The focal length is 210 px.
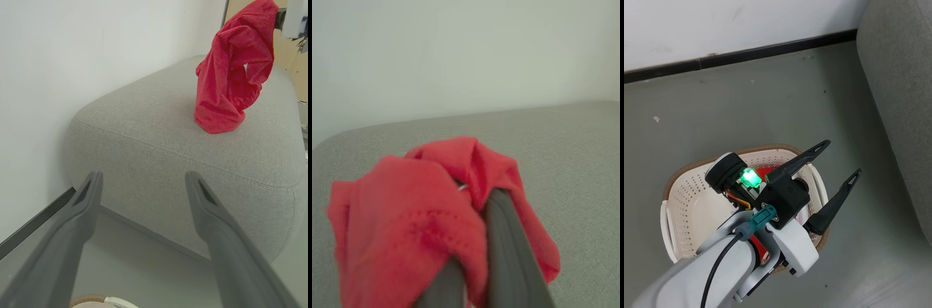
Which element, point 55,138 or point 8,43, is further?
point 55,138

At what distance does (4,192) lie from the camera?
1.512ft

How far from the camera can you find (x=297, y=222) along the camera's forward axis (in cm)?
37.0

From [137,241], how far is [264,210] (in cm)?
36.2

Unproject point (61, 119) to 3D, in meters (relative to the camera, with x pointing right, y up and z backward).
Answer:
(-0.241, 0.089, -0.535)

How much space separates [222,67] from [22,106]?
40.4 centimetres

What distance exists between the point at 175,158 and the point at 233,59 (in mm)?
198

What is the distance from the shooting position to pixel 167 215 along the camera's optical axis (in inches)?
17.10

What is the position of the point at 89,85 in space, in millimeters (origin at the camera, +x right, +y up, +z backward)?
(-182, 193, -577)

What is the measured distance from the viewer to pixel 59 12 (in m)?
0.422

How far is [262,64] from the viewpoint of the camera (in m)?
0.333

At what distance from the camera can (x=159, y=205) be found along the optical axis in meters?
0.432

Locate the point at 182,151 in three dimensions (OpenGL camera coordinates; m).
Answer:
(0.052, 0.005, -0.393)

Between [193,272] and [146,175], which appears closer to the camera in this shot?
[146,175]

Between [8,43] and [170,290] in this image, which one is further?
[170,290]

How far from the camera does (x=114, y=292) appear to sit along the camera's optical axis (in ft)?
1.562

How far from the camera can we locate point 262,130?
1.420 ft

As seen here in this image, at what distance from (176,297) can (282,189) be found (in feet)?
1.122

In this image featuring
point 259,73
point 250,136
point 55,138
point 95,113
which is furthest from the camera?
point 55,138

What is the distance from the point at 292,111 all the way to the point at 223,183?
378mm

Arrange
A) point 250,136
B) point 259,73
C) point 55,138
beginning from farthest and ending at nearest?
point 55,138
point 250,136
point 259,73

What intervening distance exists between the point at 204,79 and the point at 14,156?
43.6 cm

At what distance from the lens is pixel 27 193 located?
1.713 feet
